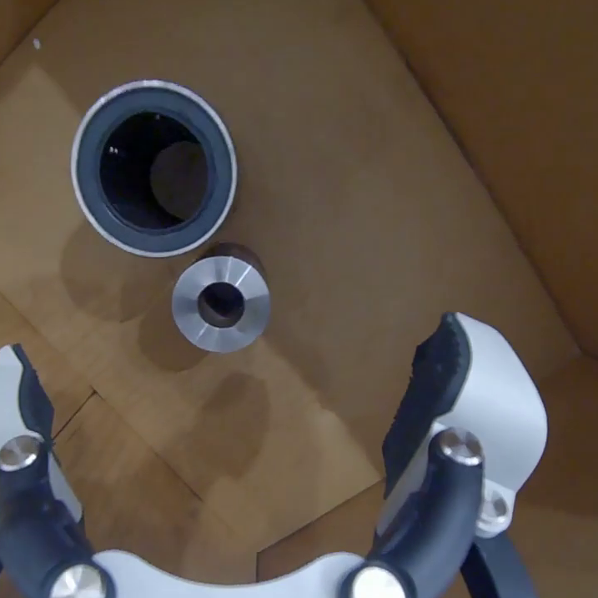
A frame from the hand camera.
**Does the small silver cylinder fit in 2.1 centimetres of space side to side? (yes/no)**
No.

